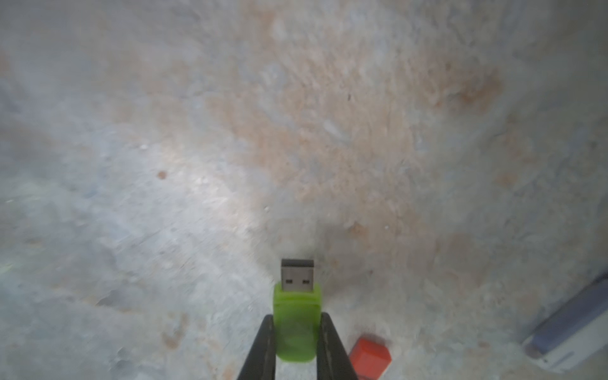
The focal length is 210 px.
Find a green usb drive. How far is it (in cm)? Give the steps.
Pixel: (296, 298)
Edge pixels: (273, 310), (320, 311)
Size in the image = √((320 - 273)² + (311 - 310)²) = 47 px
Real size ≈ 1.9 cm
Depth = focal length · real size / size in the image = 210 · 1.9 / 47 = 8.5 cm
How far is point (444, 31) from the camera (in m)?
0.07
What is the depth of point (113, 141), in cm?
9.0
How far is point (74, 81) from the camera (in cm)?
8.4
